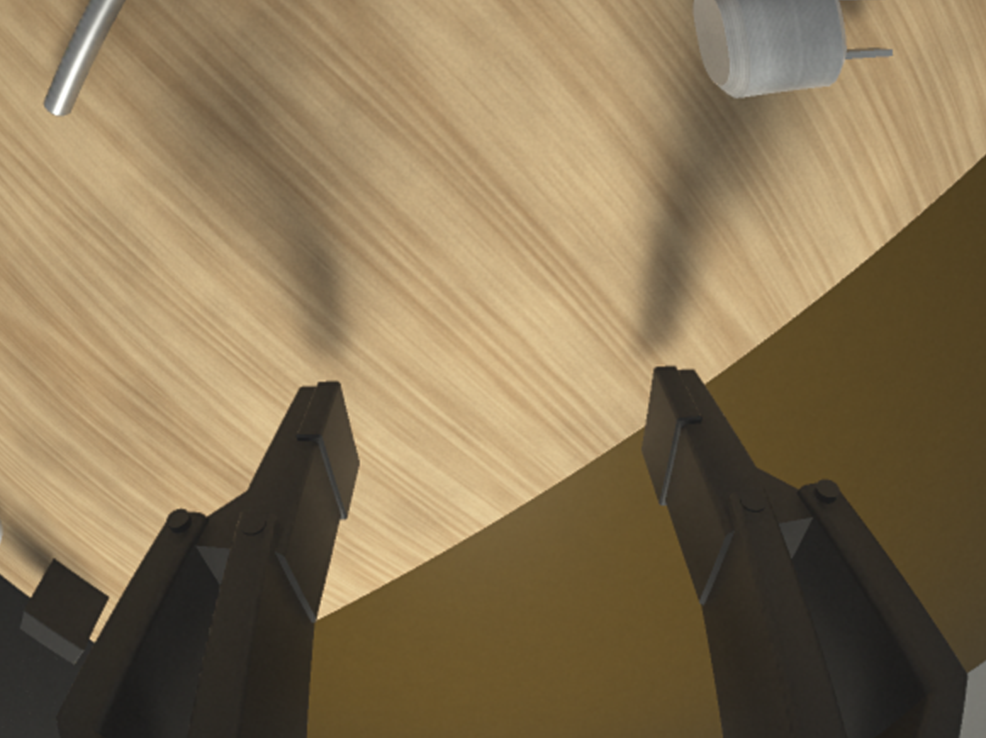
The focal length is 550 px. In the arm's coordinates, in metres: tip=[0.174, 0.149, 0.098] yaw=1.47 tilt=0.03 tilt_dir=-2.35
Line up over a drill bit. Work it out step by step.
Drill bit: at (97, 22)
Going straight down, the gripper lands at: (498, 374)
Error right in the image ≈ -0.086 m
Error up in the image ≈ 0.100 m
Image right, in the arm's axes = (cos(yaw), sin(yaw)) = (cos(1.47), sin(1.47)) = (0.101, 0.995)
Image up, in the arm's axes = (-sin(yaw), cos(yaw)) = (-0.995, 0.101)
Move = error right × image right + error up × image up = -0.086 × (0.101, 0.995) + 0.100 × (-0.995, 0.101) = (-0.108, -0.075) m
New position = tip + move = (0.174, 0.149) + (-0.108, -0.075) = (0.066, 0.074) m
Distance to move = √((-0.108)² + (-0.075)²) = 0.131 m
Lined up already (within 0.02 m)? 0.131 ≥ 0.02, so no
